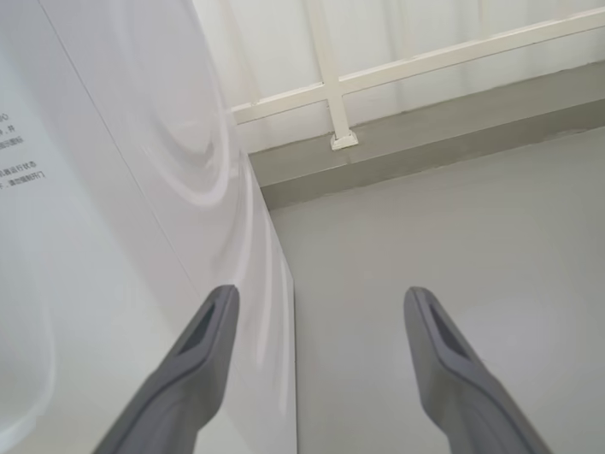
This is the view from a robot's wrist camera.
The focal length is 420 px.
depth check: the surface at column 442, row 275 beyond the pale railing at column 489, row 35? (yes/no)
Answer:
No.
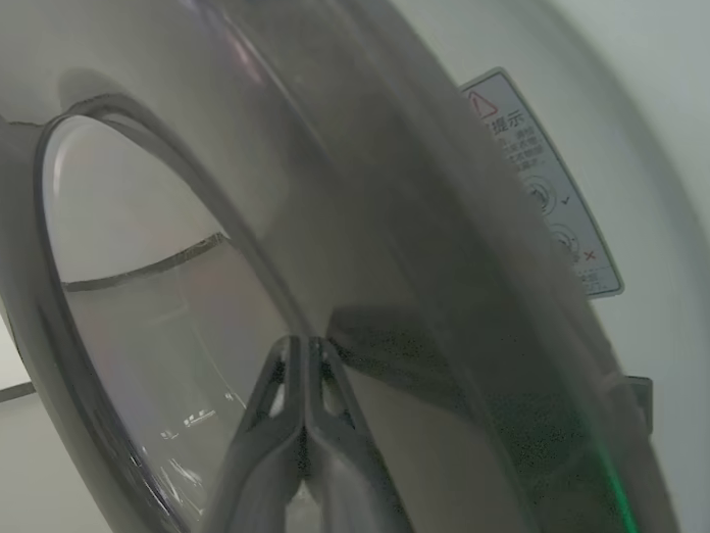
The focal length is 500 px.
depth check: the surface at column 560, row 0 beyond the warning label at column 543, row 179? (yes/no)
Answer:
No.
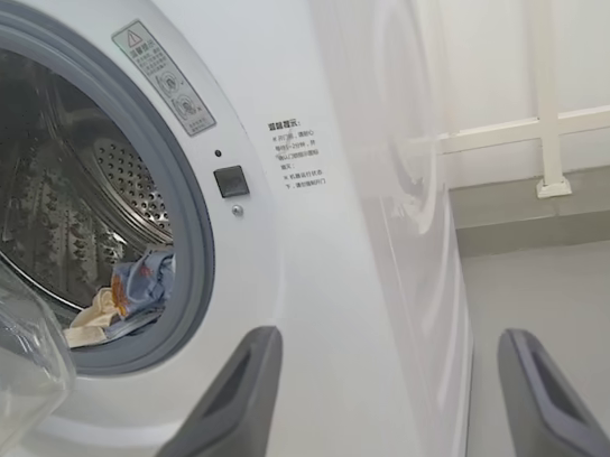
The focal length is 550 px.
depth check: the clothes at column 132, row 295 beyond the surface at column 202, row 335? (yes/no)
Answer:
Yes.
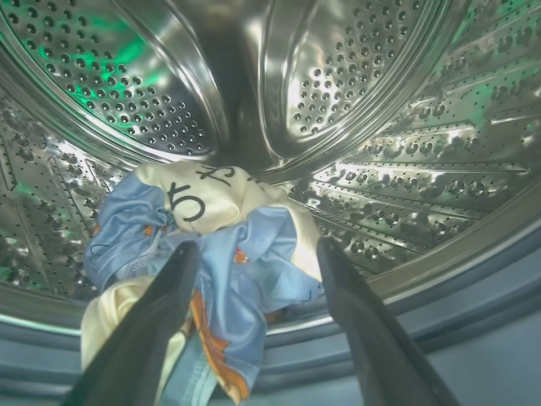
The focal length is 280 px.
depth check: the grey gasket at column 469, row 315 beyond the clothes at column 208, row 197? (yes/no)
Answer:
No.
